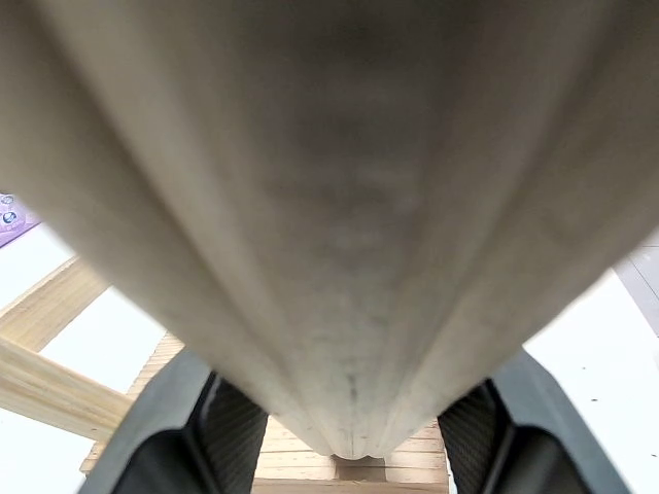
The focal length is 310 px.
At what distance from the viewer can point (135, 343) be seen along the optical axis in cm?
30.5

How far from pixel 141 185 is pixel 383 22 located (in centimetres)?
3.1

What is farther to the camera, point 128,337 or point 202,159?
point 128,337

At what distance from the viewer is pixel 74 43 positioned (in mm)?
31

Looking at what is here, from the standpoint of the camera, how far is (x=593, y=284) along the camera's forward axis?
4.5 centimetres

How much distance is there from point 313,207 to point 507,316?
1.34 inches

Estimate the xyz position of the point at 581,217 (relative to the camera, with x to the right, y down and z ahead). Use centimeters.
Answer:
(2.8, -0.6, 3.7)

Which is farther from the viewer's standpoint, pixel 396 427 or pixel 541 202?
pixel 396 427

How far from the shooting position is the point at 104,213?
3.7cm

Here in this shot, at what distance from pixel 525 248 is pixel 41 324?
25.5cm

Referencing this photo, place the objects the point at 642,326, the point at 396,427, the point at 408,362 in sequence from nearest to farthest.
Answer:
the point at 408,362, the point at 396,427, the point at 642,326

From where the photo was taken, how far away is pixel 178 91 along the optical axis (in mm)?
32

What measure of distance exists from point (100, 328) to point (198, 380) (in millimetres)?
353

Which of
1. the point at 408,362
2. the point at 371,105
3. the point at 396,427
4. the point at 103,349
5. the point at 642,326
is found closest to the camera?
the point at 371,105

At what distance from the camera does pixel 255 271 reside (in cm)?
4.2

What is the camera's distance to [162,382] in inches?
2.36

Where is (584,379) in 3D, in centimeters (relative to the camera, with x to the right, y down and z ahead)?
(17.1, 7.8, 22.0)

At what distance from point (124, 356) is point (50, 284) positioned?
0.12m

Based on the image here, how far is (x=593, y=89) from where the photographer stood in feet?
0.10

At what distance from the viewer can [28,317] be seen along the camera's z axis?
182 millimetres

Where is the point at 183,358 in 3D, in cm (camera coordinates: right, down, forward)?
(-3.2, 1.9, 6.4)

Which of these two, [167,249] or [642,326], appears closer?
[167,249]

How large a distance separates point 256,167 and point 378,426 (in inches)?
2.69
